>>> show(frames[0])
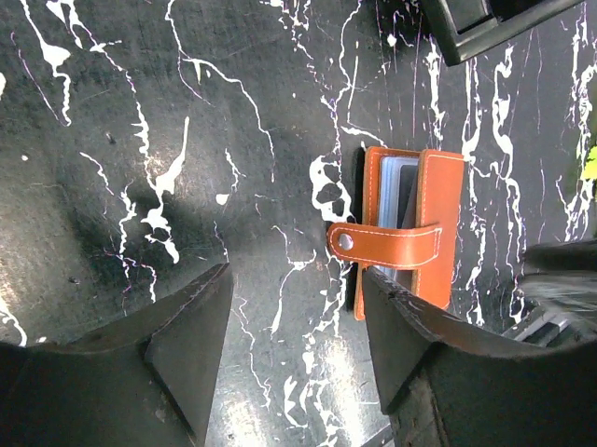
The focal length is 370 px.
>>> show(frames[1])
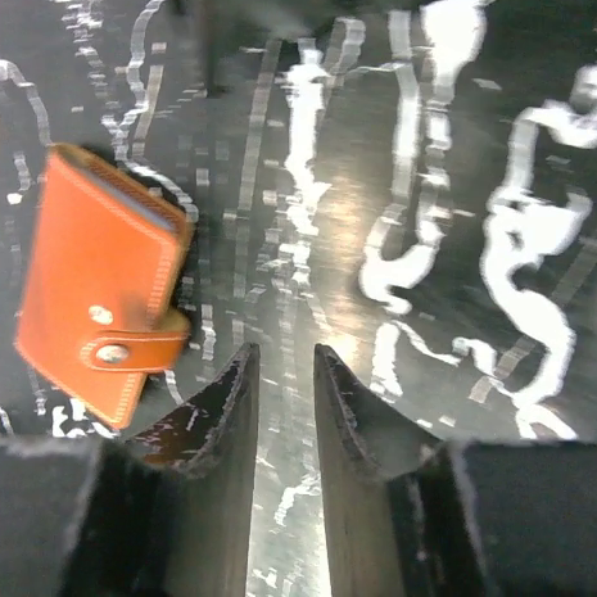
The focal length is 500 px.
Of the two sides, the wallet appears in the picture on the left.
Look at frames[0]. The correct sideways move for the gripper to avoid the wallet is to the left.
